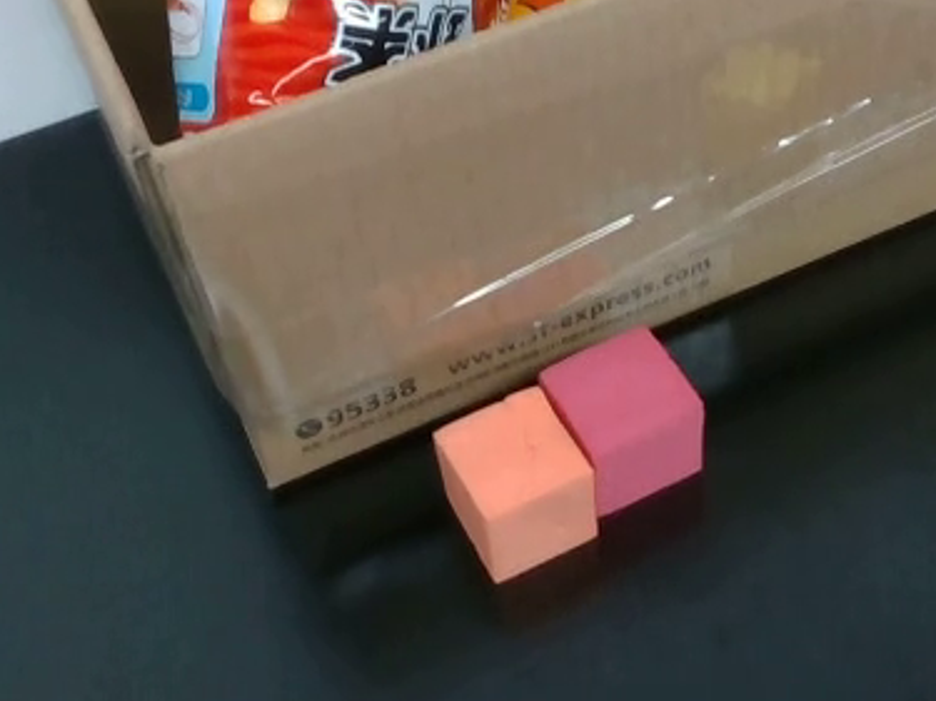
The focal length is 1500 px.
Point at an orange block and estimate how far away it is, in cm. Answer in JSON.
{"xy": [522, 487], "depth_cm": 43.6}
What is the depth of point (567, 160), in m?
0.429
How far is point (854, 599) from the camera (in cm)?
44.2
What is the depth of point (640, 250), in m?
0.475
